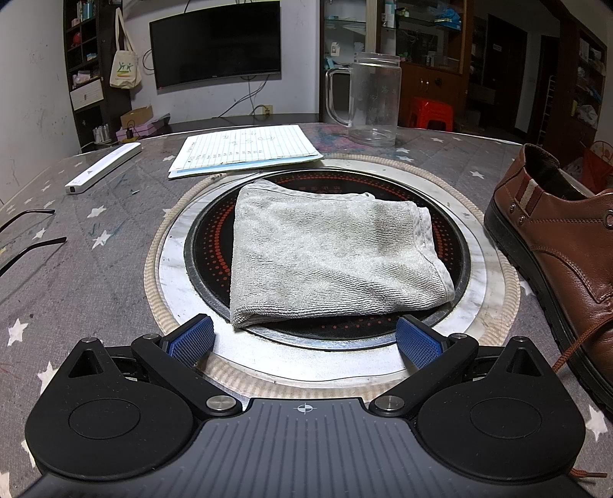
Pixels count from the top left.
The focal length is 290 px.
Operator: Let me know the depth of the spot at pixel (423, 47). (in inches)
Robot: Approximately 76 in.
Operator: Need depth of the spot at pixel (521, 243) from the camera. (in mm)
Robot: About 169 mm from the camera.
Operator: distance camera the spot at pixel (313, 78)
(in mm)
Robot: 1935 mm.
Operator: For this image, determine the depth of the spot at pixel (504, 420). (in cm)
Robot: About 4 cm from the camera.
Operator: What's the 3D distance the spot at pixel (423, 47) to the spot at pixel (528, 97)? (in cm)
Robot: Roughly 295 cm.
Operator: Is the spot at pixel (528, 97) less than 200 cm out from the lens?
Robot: No.
